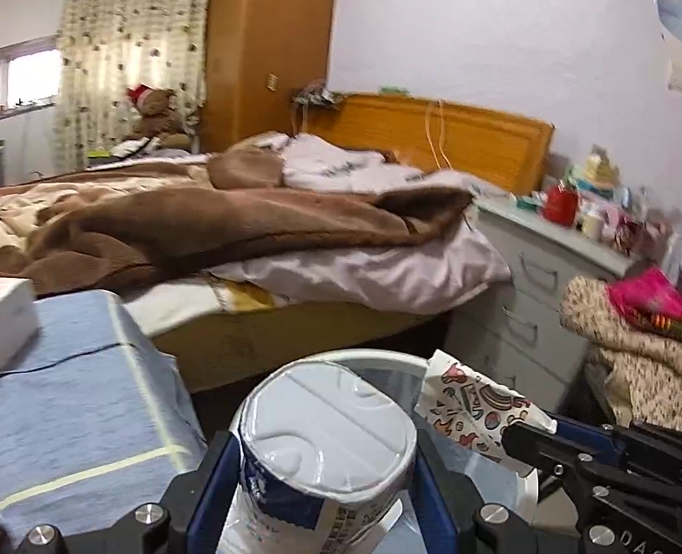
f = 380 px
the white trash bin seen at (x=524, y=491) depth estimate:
22.6 centimetres.
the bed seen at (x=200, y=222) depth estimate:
66.6 centimetres.
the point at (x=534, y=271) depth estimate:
76.6 centimetres.
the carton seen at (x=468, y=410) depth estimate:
18.3 centimetres.
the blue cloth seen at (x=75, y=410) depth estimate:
24.6 centimetres.
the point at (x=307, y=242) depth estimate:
72.3 centimetres.
